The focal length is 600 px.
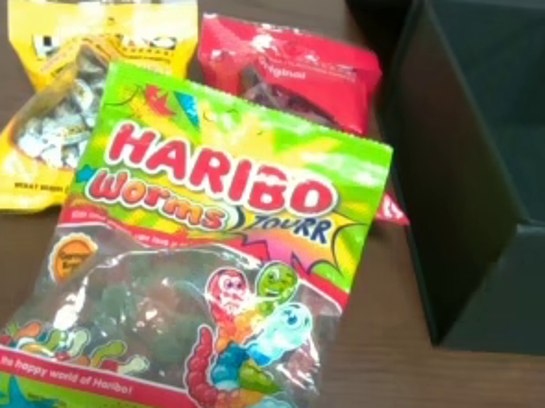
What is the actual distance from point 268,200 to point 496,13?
18.5 cm

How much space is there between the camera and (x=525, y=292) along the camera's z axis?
24.6cm

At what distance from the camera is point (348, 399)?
0.250 m

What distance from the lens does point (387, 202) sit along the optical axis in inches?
12.23

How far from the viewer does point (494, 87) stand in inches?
15.46

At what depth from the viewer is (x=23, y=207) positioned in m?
0.277

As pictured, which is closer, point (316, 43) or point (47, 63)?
point (47, 63)

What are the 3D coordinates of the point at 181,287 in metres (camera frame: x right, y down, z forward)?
(-0.037, 0.033, 0.237)

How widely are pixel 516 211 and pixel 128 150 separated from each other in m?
0.165

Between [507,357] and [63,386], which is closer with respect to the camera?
[63,386]

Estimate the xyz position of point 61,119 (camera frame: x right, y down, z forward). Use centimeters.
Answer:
(-10.8, -4.4, 29.9)

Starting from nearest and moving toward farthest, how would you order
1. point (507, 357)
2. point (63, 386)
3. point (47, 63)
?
point (63, 386) < point (507, 357) < point (47, 63)

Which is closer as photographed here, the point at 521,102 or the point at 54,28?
the point at 54,28

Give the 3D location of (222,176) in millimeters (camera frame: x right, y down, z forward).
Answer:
(-24, -13, 278)

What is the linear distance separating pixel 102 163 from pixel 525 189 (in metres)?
0.242

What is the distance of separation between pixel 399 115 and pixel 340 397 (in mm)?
179

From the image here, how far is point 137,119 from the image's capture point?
11.31 inches

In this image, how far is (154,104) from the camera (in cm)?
29.2

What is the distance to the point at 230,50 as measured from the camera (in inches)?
14.73

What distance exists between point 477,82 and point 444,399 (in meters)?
0.211

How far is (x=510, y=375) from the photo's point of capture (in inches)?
10.71

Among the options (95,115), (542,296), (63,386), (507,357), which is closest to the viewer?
(63,386)
